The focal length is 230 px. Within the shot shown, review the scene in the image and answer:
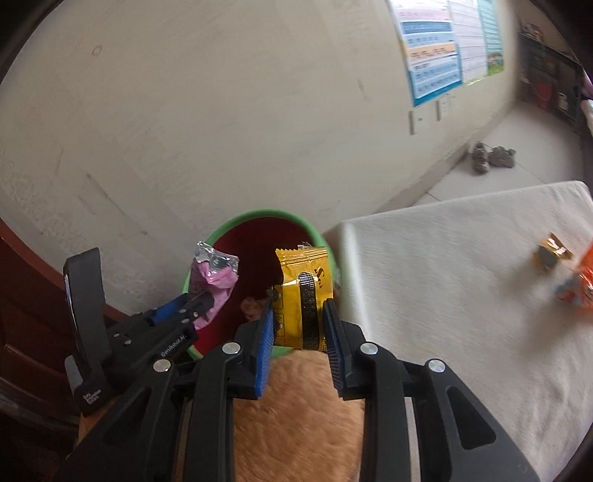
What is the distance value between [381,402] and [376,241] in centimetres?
25.2

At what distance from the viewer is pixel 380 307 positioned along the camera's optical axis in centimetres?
23.6

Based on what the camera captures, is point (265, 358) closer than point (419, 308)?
Yes

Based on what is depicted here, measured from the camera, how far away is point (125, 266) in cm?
42.4

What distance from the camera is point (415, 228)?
27.0cm

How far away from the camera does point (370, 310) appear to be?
0.237m

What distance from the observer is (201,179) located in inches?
16.27

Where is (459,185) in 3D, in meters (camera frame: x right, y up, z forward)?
(0.710, 0.283, 0.783)

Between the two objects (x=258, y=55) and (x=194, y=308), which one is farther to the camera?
(x=258, y=55)

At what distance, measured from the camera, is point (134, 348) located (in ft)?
0.385

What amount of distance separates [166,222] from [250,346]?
0.443 metres

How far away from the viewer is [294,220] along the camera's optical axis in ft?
1.028

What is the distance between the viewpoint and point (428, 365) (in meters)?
0.060

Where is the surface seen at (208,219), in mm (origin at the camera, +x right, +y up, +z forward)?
(-195, 68, 476)

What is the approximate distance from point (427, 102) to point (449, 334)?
73.7cm

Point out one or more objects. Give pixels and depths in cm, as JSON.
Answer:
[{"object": "yellow foil packet", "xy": [302, 293], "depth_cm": 11.5}]

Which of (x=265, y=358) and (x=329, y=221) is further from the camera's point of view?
(x=329, y=221)

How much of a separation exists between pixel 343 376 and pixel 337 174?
57.1cm
